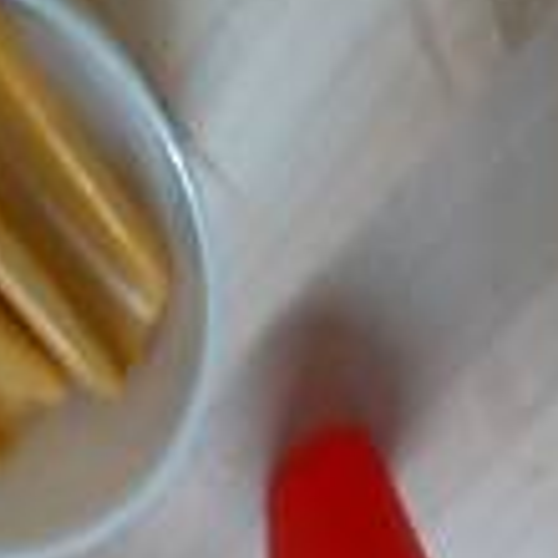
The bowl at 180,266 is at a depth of 183 mm.
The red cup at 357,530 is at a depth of 207 mm.
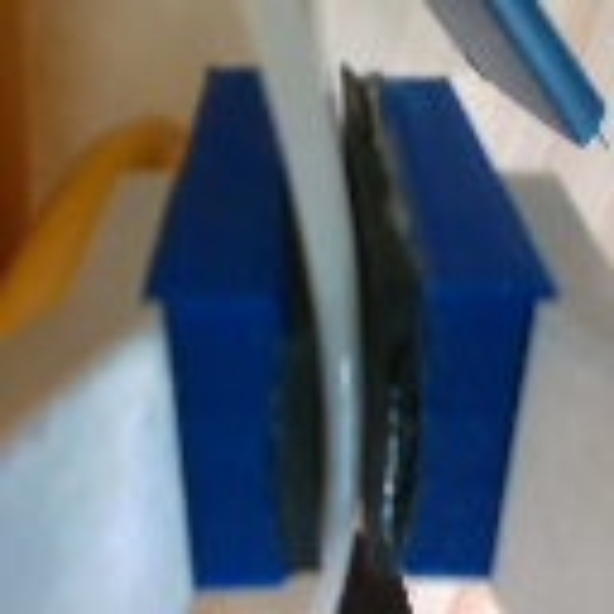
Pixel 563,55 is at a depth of 282 mm.
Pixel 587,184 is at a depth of 459 mm.
